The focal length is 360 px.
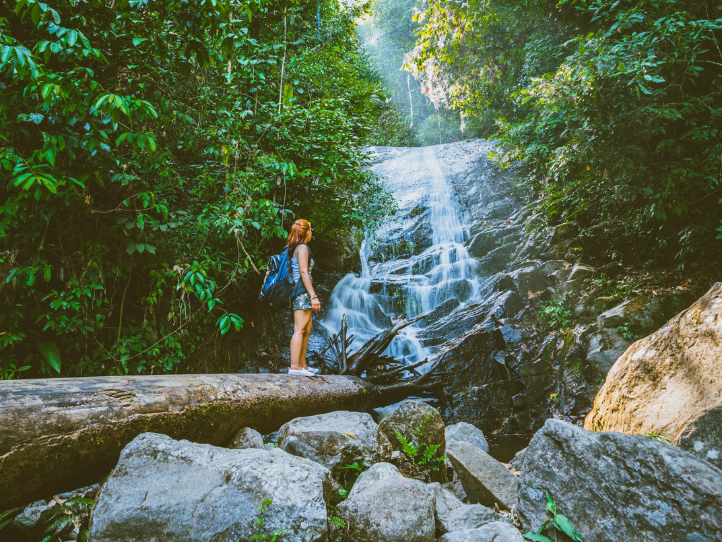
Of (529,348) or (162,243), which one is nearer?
(162,243)

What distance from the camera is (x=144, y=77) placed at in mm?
3981

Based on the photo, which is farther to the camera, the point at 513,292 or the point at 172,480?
the point at 513,292

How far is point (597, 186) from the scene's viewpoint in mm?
7821

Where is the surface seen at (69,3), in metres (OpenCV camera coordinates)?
(-2.70, -2.48, 3.23)

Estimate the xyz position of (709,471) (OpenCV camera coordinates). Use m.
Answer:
(1.55, 0.89, 1.63)

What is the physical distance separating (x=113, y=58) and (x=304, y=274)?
10.1 ft

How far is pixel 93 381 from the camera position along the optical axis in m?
2.36

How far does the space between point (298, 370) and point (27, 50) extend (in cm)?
375

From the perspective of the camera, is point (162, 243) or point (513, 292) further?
point (513, 292)

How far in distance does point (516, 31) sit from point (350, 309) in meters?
9.85

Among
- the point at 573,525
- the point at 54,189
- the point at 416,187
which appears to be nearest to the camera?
the point at 573,525

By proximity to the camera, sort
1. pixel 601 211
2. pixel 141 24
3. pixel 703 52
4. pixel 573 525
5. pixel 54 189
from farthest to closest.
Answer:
pixel 601 211
pixel 703 52
pixel 141 24
pixel 54 189
pixel 573 525

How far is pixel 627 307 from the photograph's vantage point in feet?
19.9

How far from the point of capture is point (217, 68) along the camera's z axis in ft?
16.5

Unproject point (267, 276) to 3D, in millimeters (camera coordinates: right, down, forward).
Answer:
(-1209, 65, 4576)

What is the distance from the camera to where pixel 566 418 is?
5666 mm

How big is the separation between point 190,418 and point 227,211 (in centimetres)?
277

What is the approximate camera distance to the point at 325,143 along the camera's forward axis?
20.4 ft

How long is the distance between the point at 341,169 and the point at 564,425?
5832 millimetres

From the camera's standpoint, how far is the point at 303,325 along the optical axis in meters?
4.47

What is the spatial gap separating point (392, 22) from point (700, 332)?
33422mm

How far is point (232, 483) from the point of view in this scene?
1791 mm
